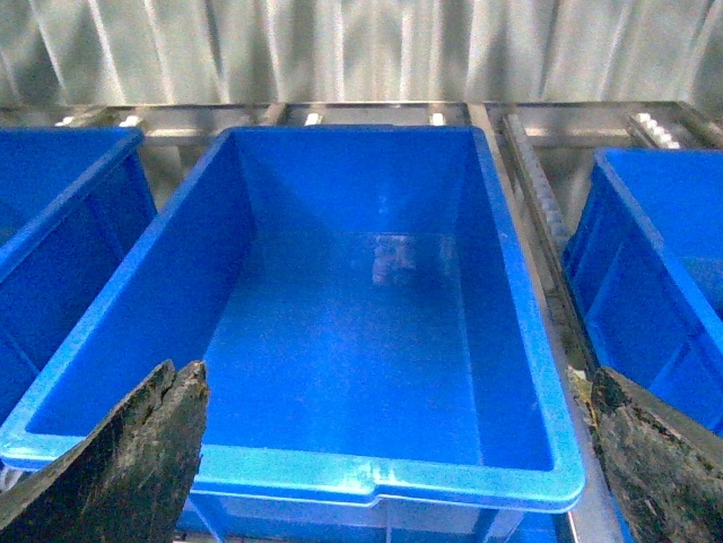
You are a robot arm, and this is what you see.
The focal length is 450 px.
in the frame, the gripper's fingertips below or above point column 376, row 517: above
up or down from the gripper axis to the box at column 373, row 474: down
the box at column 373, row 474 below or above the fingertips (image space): below
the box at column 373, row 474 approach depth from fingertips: 0.079m
